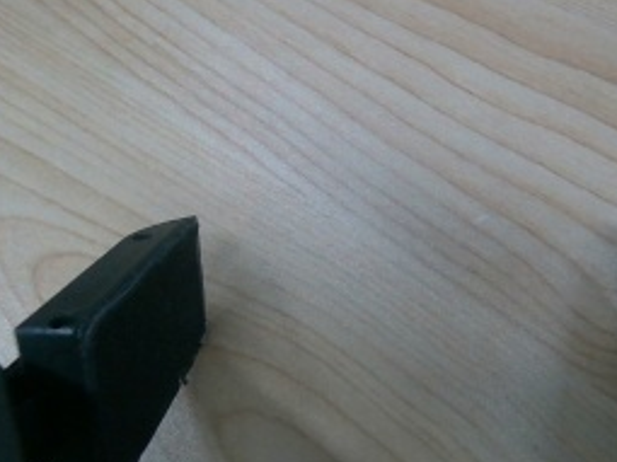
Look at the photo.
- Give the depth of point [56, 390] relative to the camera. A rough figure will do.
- Close to 0.06 m.
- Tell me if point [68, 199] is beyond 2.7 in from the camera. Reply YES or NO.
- YES.
